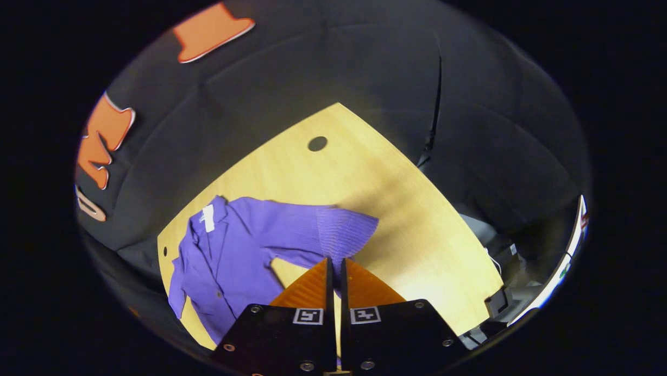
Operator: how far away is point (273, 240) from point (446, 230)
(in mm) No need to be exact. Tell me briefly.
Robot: 320 millimeters or so.
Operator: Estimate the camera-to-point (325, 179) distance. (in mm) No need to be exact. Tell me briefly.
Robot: Roughly 356 millimeters from the viewpoint.
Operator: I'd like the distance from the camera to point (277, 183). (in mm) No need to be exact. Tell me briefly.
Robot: Its depth is about 392 millimeters.
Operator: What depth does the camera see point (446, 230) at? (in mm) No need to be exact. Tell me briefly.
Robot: Depth: 236 millimeters.
